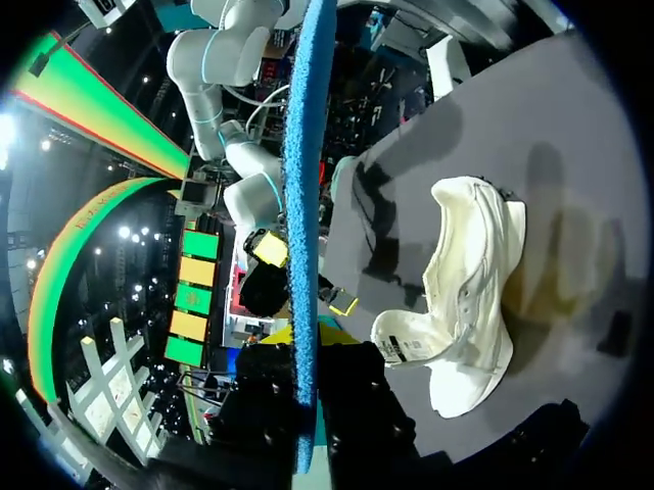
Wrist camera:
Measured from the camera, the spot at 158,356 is 4.83 metres away.
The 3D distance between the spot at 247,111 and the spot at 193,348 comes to 6.57 metres.
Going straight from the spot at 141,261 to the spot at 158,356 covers 3.21 metres.
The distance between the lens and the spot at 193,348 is 5.36 metres.
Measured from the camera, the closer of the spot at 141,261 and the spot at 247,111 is the spot at 247,111.
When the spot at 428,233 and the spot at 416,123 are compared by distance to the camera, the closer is the spot at 428,233.
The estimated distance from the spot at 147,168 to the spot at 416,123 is 5.46 metres.
